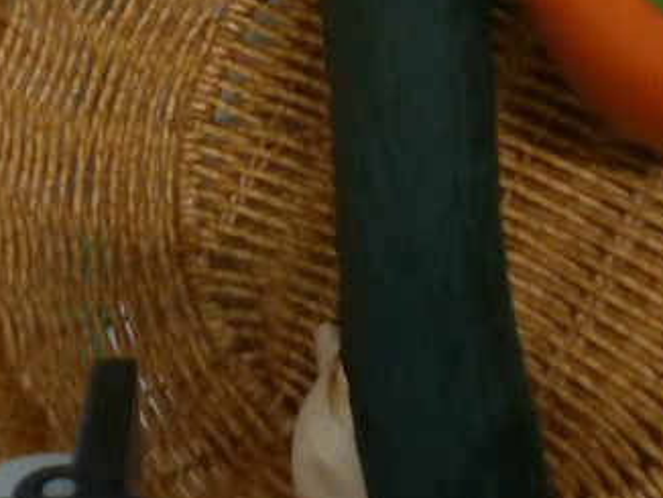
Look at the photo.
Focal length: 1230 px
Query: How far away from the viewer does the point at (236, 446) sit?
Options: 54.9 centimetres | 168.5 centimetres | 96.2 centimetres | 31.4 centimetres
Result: 31.4 centimetres
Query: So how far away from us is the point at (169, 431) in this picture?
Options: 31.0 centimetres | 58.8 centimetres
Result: 31.0 centimetres
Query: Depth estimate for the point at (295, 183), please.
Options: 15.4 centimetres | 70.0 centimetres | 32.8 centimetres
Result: 32.8 centimetres
